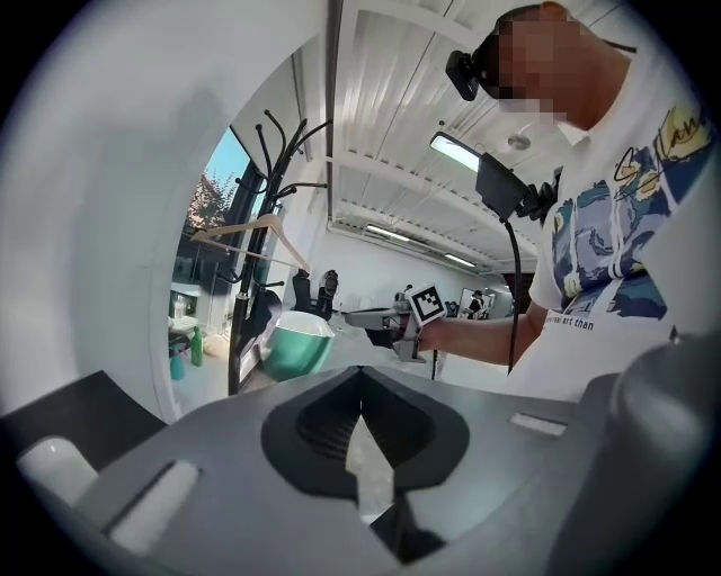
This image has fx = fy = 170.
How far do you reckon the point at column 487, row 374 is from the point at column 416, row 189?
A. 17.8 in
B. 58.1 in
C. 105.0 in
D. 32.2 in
C. 105.0 in
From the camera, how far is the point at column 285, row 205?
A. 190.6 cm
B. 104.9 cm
A. 190.6 cm
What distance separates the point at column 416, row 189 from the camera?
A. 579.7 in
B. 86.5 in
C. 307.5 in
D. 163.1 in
B. 86.5 in
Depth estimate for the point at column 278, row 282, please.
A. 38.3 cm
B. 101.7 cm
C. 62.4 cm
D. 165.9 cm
C. 62.4 cm
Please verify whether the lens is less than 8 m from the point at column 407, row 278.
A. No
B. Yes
B. Yes
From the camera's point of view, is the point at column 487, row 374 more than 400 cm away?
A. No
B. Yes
A. No
